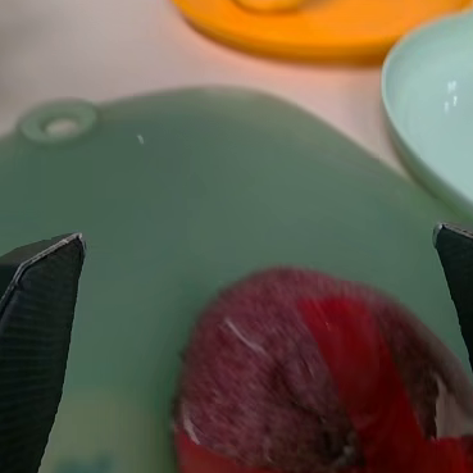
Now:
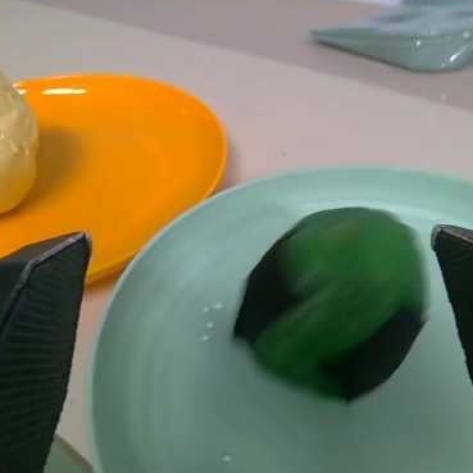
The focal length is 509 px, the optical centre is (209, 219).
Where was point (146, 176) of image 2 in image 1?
[400, 3]
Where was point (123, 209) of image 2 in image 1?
[381, 20]
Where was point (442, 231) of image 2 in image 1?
on the gripper
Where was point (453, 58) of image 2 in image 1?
out of view
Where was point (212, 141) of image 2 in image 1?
out of view
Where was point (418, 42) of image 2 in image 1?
out of view
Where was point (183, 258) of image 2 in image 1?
[438, 49]
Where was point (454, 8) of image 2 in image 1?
out of view
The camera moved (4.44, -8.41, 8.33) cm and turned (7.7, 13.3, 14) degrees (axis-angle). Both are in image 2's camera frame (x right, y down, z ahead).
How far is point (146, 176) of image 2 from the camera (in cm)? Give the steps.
Match in image 1: (400, 3)
Lens distortion: small
Without the rotation = (400, 3) rotated by (-7.7, -13.3, -14) degrees = (225, 65)
Parallax in y = 65 − 176 = -111 px
Pixels from centre = 65 − 219 = -154 px
Depth = (focal length × move down − pixels from centre × move ahead) ÷ parallax = (509 × (-8.41) − (-154) × 8.33) ÷ (-111) = (-4280.69 − (-1282.82)) ÷ (-111) = -2997.87 ÷ (-111) = 27.0 cm
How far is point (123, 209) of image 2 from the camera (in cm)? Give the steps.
Match in image 1: (381, 20)
Lens distortion: small
Without the rotation = (381, 20) rotated by (-7.7, -13.3, -14) degrees = (213, 82)
Parallax in y = 82 − 209 = -127 px
Pixels from centre = 82 − 219 = -137 px
Depth = (focal length × move down − pixels from centre × move ahead) ÷ parallax = (509 × (-8.41) − (-137) × 8.33) ÷ (-127) = (-4280.69 − (-1141.21)) ÷ (-127) = -3139.48 ÷ (-127) = 24.7 cm
